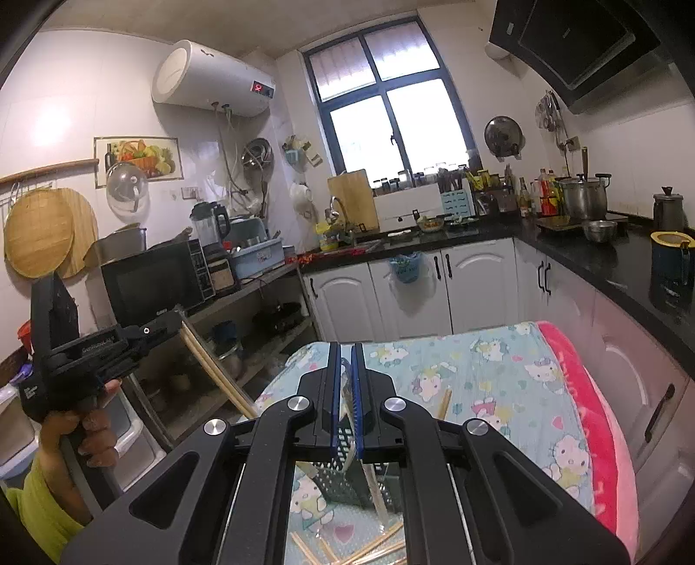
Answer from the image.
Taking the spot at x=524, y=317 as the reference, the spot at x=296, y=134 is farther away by 77 cm.
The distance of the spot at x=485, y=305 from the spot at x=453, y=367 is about 91 cm.
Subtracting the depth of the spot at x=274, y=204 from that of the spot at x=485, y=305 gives -53 cm.
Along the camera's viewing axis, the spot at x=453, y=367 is 57 cm out.
